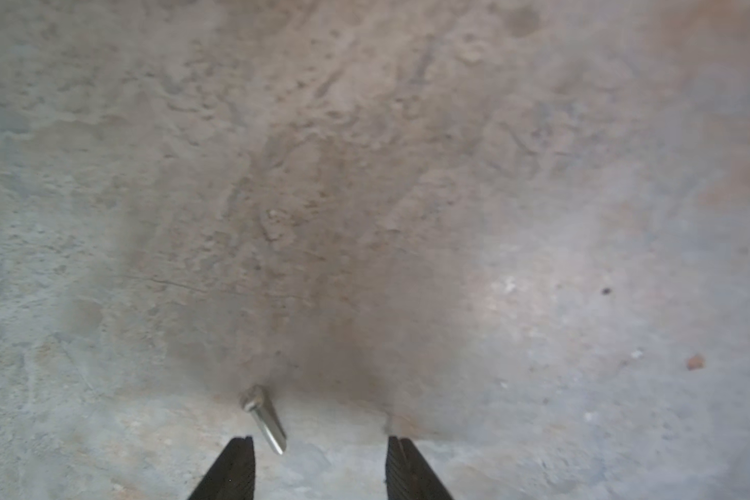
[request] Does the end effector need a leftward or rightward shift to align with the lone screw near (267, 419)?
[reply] left
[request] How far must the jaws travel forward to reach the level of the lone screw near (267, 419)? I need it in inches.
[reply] 0.4
